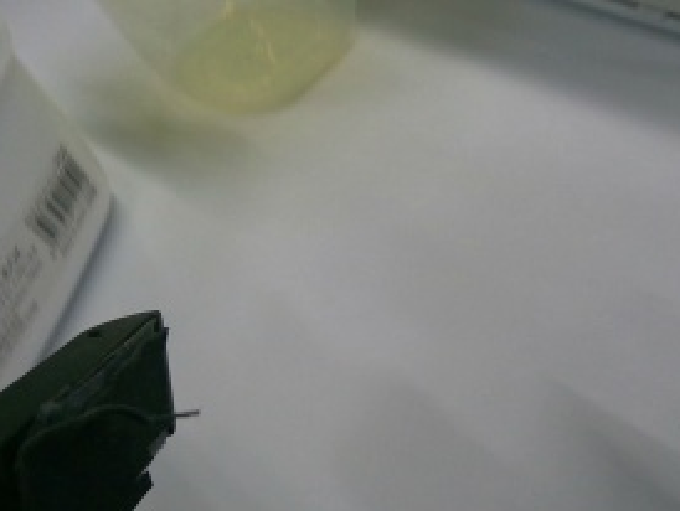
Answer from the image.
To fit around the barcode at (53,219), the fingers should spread 0.5 inches.
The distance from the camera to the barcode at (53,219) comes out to 5.7 inches.
